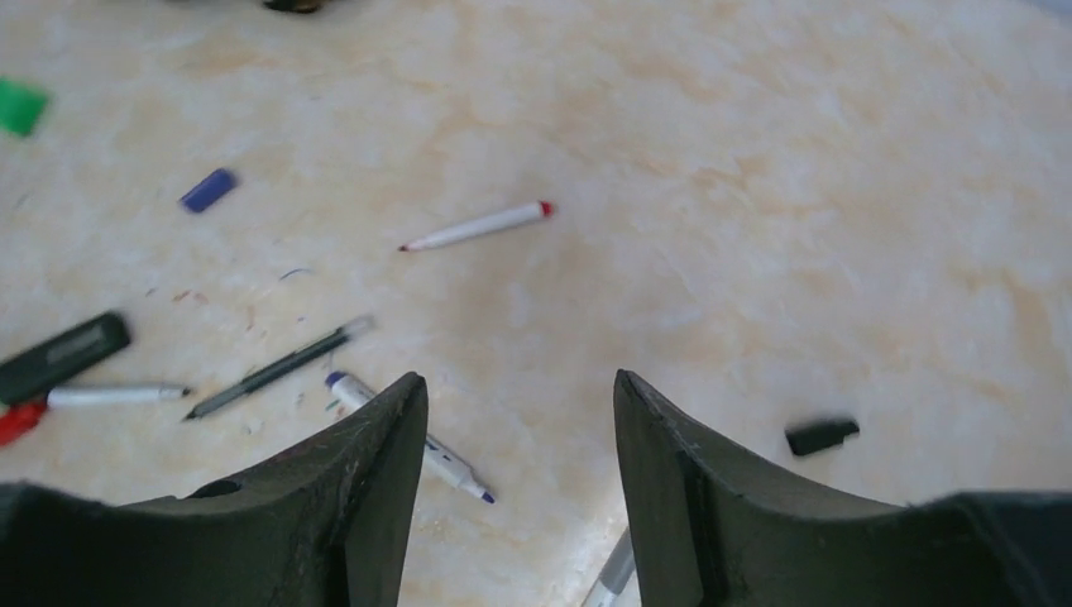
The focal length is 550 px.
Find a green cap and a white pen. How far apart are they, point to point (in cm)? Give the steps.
Green cap: pixel (24, 100), depth ~ 33.5 cm
White pen: pixel (526, 214), depth ~ 30.4 cm
Gap across the image ~ 32.0 cm
Depth gap = 33.5 - 30.4 = 3.1 cm
Straight-line distance = sqrt(gap across the image**2 + depth gap**2) = sqrt(32.0**2 + 3.1**2) = 32.1 cm
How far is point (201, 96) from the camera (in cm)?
33.7
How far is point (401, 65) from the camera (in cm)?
33.0
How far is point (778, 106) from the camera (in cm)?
30.9
